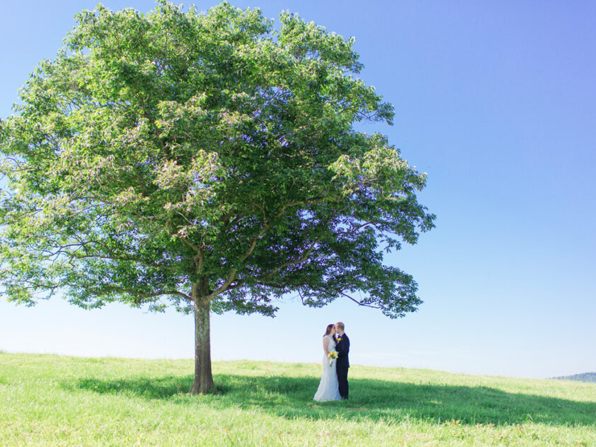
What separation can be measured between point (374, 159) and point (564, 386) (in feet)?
62.1

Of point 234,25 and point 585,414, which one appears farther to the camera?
point 234,25

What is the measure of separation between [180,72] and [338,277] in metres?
9.87

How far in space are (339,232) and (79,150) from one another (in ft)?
32.1

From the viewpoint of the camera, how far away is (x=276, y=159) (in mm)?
16739

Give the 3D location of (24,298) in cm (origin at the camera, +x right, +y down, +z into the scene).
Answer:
(-1038, 283, 1749)

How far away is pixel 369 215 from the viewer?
56.0ft

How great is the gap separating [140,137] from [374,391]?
1294 centimetres

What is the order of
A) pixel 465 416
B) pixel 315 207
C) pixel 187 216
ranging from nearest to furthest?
pixel 465 416 < pixel 187 216 < pixel 315 207

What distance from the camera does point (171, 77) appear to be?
1669 centimetres

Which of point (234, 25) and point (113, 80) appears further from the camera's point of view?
point (234, 25)

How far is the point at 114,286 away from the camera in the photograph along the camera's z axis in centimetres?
1795

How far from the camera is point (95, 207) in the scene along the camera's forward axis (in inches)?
576

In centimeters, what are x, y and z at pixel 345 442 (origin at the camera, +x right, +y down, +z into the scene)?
(88, 404, 853)

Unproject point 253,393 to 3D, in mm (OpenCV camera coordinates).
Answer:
(-1662, 6305, 17132)

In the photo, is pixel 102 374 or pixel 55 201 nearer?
pixel 55 201

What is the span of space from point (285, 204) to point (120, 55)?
25.6 feet

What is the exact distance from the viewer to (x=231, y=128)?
48.3ft

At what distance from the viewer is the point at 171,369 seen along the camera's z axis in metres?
23.9

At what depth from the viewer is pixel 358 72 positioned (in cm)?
1845

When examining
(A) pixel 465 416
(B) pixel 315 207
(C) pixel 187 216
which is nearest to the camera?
(A) pixel 465 416

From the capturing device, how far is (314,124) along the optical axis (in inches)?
648

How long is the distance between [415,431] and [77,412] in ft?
25.7
